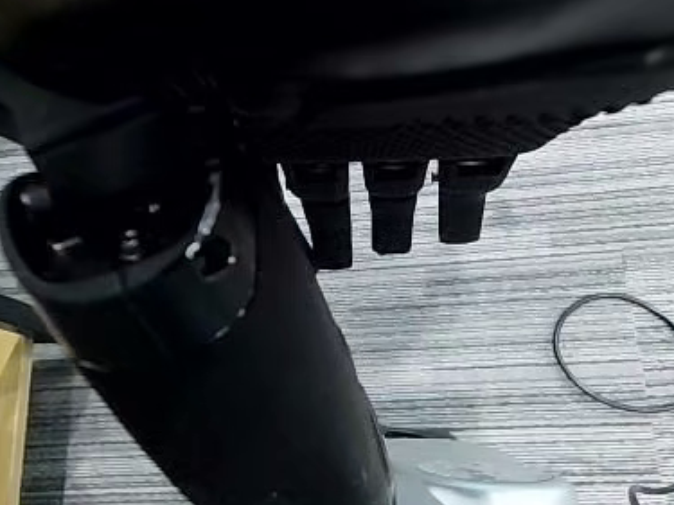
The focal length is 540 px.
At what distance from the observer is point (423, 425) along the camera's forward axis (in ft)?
1.66

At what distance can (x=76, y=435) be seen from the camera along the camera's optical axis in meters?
0.55

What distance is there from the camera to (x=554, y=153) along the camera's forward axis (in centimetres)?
57.7

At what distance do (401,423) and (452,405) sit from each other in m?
0.05

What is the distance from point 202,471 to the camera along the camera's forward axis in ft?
0.28

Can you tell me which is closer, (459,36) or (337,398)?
(459,36)

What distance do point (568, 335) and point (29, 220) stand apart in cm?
52.2

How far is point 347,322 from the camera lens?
1.810ft

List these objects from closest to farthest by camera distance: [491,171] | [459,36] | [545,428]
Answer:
[459,36] → [491,171] → [545,428]

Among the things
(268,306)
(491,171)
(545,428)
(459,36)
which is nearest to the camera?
(459,36)

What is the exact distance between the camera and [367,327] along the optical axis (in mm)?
545

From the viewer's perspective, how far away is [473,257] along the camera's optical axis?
554 mm

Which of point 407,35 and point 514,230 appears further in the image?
point 514,230

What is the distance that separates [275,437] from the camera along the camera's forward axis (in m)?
0.09

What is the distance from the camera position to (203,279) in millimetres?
65

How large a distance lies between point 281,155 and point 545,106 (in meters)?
0.03

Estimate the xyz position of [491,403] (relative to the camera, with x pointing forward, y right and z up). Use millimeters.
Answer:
(502, 144, -142)

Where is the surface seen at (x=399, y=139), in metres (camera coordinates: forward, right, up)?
(0.068, 0.008, 0.014)

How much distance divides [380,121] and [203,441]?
5.3cm

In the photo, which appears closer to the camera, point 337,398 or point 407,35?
point 407,35

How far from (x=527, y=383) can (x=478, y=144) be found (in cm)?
48.0

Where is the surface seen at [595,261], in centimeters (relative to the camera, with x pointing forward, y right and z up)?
(53.2, 25.0, -1.0)
